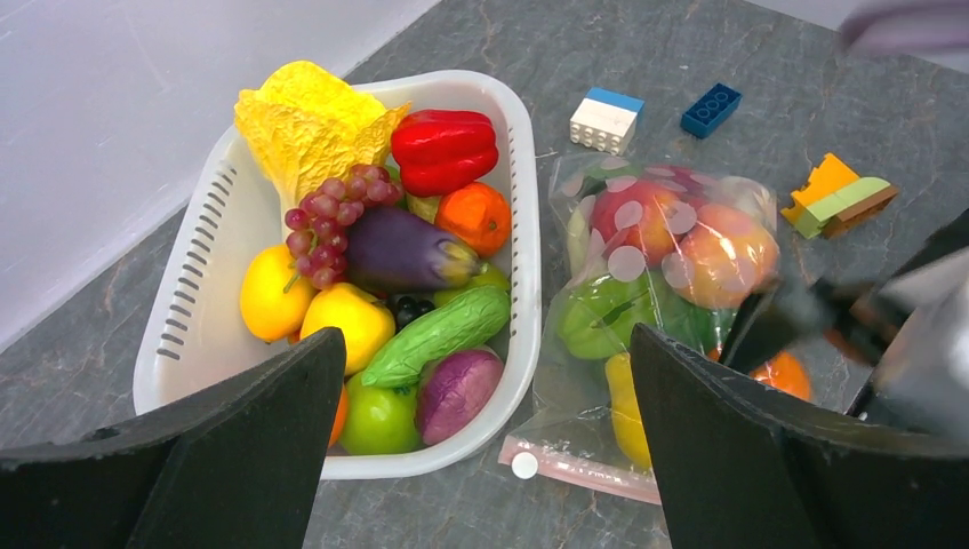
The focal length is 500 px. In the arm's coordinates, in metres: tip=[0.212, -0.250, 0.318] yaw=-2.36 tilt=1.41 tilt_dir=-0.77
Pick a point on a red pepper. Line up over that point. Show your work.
Red pepper: pixel (442, 140)
Where the gripper would land: (547, 481)
Gap right in the picture: about -0.062 m
Gap up in the picture: about 0.247 m
Picture right, in the arm's axes = (cos(yaw), sin(yaw)) = (cos(-2.36), sin(-2.36)) = (-0.710, -0.704)
Picture up, in the arm's axes = (-sin(yaw), cos(yaw)) = (0.704, -0.710)
Move = gap right * picture right + gap up * picture up = -0.062 * (-0.710, -0.704) + 0.247 * (0.704, -0.710) = (0.218, -0.132) m
Goal = tip + move = (0.212, -0.250) + (0.218, -0.132) = (0.430, -0.382) m
Length of the move = sqrt(0.218^2 + (-0.132)^2) = 0.255 m
Lined up before the move (within 0.02 m)? 0.255 >= 0.02, so no
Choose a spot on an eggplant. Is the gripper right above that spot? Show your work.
Eggplant: pixel (408, 257)
Where the gripper would land: (547, 481)
Gap right in the picture: about -0.092 m
Gap up in the picture: about 0.151 m
Picture right, in the arm's axes = (cos(yaw), sin(yaw)) = (cos(-2.36), sin(-2.36)) = (-0.710, -0.704)
Picture up, in the arm's axes = (-sin(yaw), cos(yaw)) = (0.704, -0.710)
Move = gap right * picture right + gap up * picture up = -0.092 * (-0.710, -0.704) + 0.151 * (0.704, -0.710) = (0.172, -0.042) m
Goal = tip + move = (0.212, -0.250) + (0.172, -0.042) = (0.384, -0.292) m
Length of the move = sqrt(0.172^2 + (-0.042)^2) = 0.177 m
Lined up (within 0.02 m)? 0.177 >= 0.02, so no
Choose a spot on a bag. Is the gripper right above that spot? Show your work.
Bag: pixel (667, 228)
Where the gripper would land: (547, 481)
Gap right in the picture: about 0.103 m
Gap up in the picture: about 0.143 m
Picture right, in the arm's axes = (cos(yaw), sin(yaw)) = (cos(-2.36), sin(-2.36)) = (-0.710, -0.704)
Picture up, in the arm's axes = (-sin(yaw), cos(yaw)) = (0.704, -0.710)
Move = gap right * picture right + gap up * picture up = 0.103 * (-0.710, -0.704) + 0.143 * (0.704, -0.710) = (0.028, -0.174) m
Goal = tip + move = (0.212, -0.250) + (0.028, -0.174) = (0.240, -0.424) m
Length of the move = sqrt(0.028^2 + (-0.174)^2) = 0.176 m
Lined up (within 0.02 m)? 0.176 >= 0.02, so no
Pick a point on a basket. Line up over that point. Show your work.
Basket: pixel (200, 348)
Where the gripper would land: (547, 481)
Gap right in the picture: about -0.259 m
Gap up in the picture: about 0.090 m
Picture right, in the arm's axes = (cos(yaw), sin(yaw)) = (cos(-2.36), sin(-2.36)) = (-0.710, -0.704)
Picture up, in the arm's axes = (-sin(yaw), cos(yaw)) = (0.704, -0.710)
Move = gap right * picture right + gap up * picture up = -0.259 * (-0.710, -0.704) + 0.090 * (0.704, -0.710) = (0.247, 0.118) m
Goal = tip + move = (0.212, -0.250) + (0.247, 0.118) = (0.459, -0.132) m
Length of the move = sqrt(0.247^2 + 0.118^2) = 0.274 m
Lined up before the move (within 0.02 m)? 0.274 >= 0.02, so no
